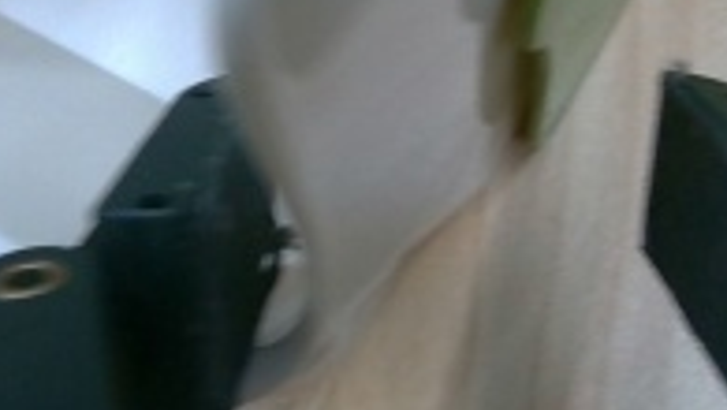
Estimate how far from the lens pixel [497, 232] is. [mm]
The camera is 145 millimeters from pixel [497, 232].

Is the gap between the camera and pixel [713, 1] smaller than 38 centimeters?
Yes.

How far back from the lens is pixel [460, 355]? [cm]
It's about 13.8 centimeters away.

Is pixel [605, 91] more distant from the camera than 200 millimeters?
No.

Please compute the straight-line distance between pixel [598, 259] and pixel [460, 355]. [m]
About 0.030 meters, straight-line.

